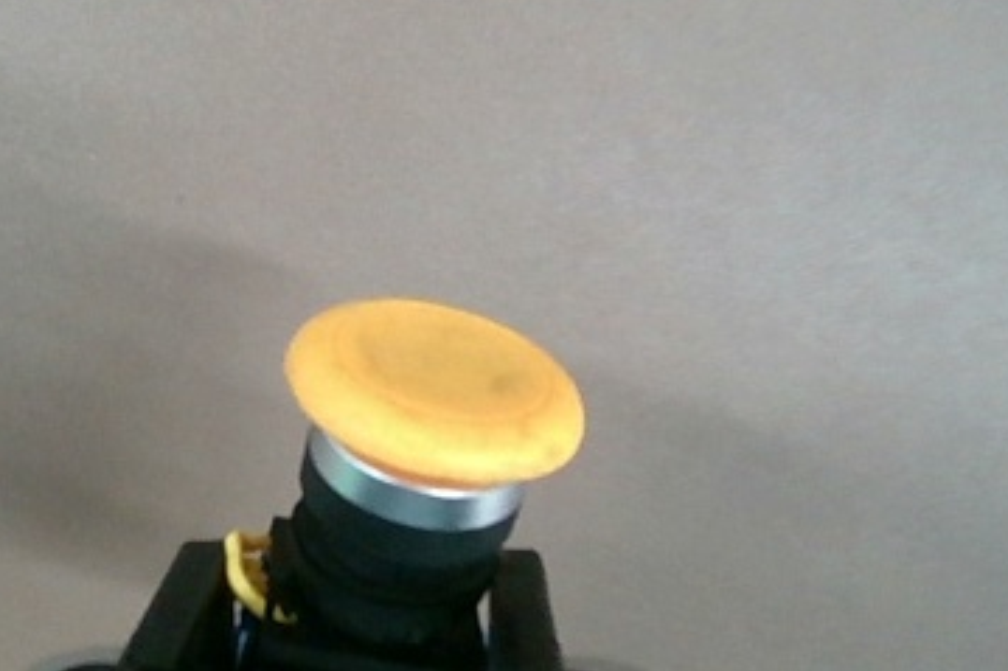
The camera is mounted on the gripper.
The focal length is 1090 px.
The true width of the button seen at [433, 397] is 4 cm.
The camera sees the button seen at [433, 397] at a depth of 13 cm.
